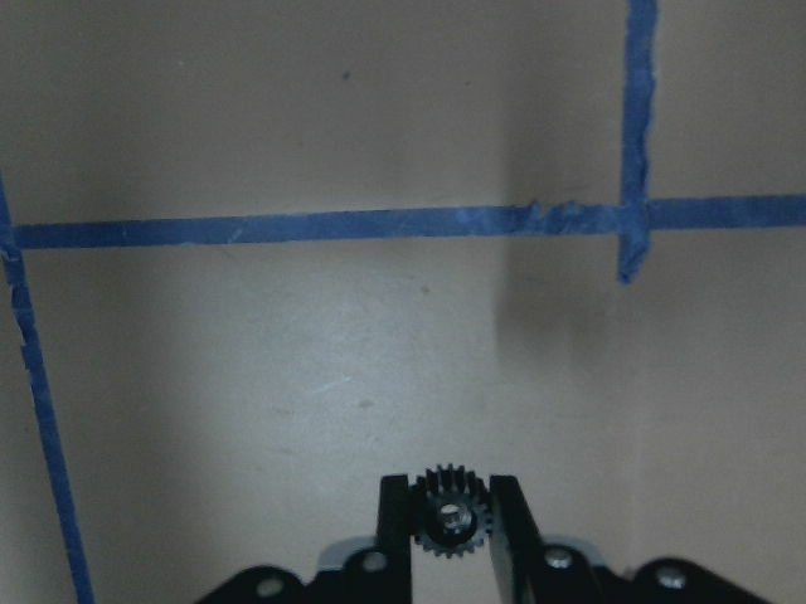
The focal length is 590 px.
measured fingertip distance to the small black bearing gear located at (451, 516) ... 0.7 centimeters
